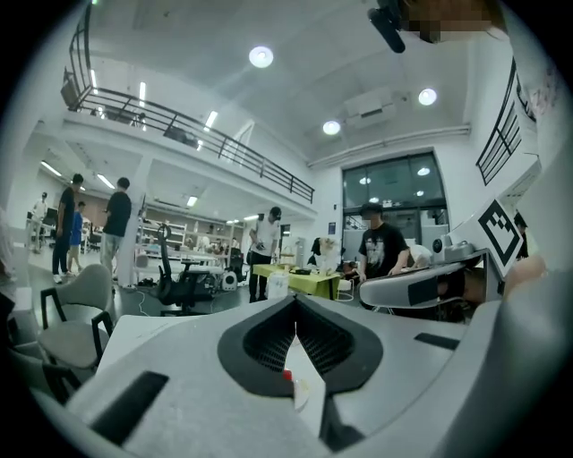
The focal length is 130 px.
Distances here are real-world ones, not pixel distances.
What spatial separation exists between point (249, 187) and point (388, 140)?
15.429 ft

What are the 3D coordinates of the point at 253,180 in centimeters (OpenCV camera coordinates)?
(-93.3, -125.8, 327.8)

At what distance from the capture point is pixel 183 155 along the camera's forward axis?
6.801 ft

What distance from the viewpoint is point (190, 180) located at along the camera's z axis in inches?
106.47

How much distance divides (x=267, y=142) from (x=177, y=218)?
509.7cm

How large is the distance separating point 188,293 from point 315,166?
6008 mm

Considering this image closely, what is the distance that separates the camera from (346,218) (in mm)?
4911

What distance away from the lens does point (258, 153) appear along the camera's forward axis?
11.945ft

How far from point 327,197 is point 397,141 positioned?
3.275 metres

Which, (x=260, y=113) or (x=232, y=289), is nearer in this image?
(x=232, y=289)

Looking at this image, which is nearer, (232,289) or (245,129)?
(232,289)

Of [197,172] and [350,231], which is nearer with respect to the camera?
[197,172]

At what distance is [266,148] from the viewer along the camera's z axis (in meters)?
3.998

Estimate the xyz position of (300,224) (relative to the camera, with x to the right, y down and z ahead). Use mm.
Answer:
(434, -199, 5918)

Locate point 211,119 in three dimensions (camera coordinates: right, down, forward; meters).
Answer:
(-2.944, -4.132, 3.823)

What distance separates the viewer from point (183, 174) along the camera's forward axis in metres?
2.435

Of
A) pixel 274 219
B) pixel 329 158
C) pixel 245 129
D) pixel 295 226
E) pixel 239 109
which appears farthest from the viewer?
pixel 295 226

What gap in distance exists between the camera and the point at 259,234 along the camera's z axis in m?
2.350

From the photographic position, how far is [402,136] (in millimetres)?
3129

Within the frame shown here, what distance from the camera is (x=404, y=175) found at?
3710 millimetres

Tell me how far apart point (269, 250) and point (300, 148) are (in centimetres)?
461.2

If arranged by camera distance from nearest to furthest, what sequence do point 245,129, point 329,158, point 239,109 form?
point 239,109
point 245,129
point 329,158

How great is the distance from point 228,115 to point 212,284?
17.688ft
